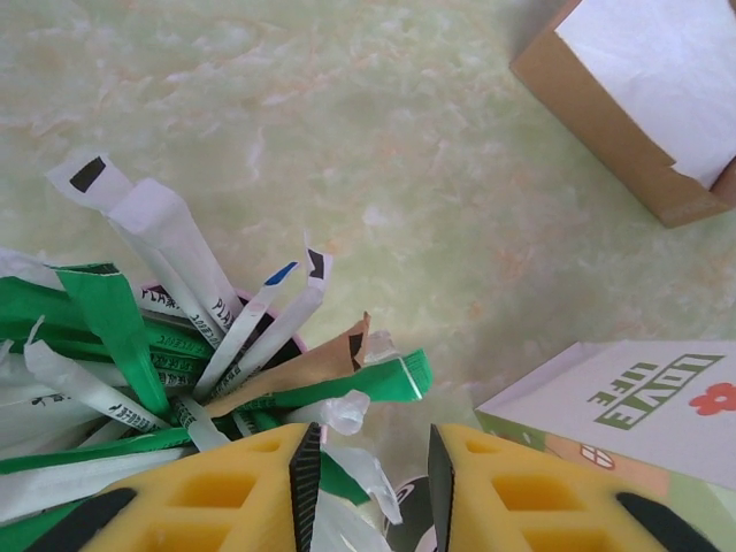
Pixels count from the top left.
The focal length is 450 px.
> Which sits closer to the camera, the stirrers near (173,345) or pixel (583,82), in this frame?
The stirrers near (173,345)
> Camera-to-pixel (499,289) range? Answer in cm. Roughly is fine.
36 centimeters
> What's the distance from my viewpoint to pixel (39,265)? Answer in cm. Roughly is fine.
11 centimeters
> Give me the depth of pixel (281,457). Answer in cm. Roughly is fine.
7 centimeters
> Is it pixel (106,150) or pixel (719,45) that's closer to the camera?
Pixel (106,150)
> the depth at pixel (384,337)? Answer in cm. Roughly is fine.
13 centimeters
